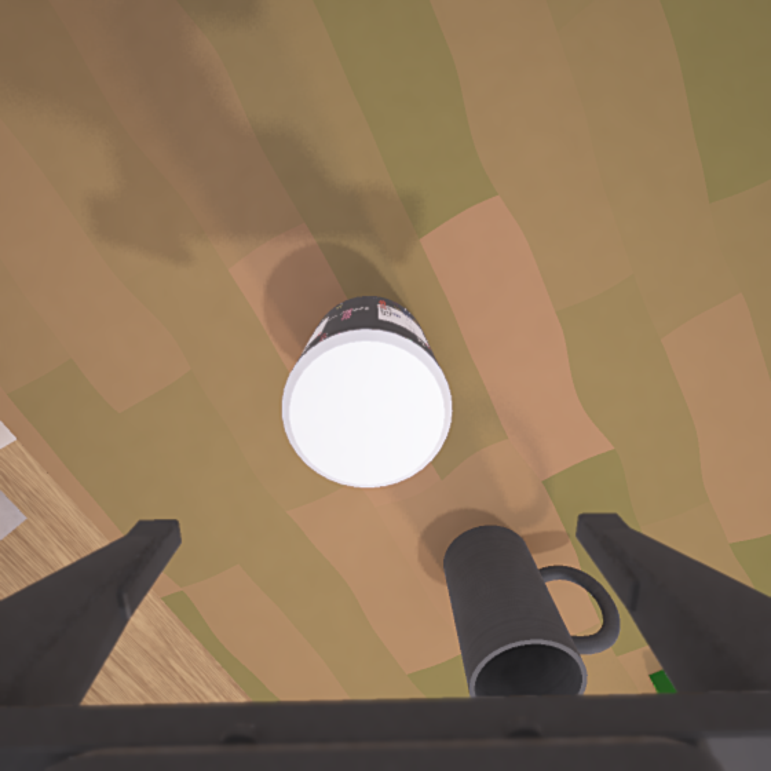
### What horizontal-and-vertical displacement aligns the gripper with the mug? Measure in meters.
That's 0.080 m to the right and 0.134 m down.

### right of the claw: the spot at pixel x=545, y=479? (yes/no)
Yes

### What's the distance between the gripper's fingertips and the can? Measure in meters.
About 0.083 m straight-line.

### The spot at pixel x=37, y=292: does the gripper go up or down in its camera picture to point straight at it?
The gripper should go up.

